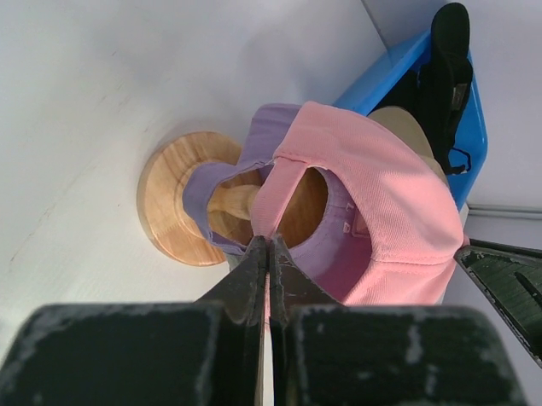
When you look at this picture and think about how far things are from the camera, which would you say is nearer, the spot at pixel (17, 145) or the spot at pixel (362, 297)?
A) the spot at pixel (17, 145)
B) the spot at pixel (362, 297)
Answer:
B
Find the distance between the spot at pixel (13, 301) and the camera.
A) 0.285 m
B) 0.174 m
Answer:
A
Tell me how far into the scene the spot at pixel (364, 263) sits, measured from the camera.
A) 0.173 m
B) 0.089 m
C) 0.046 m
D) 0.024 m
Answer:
A
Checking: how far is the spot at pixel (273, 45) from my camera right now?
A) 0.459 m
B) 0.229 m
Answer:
A
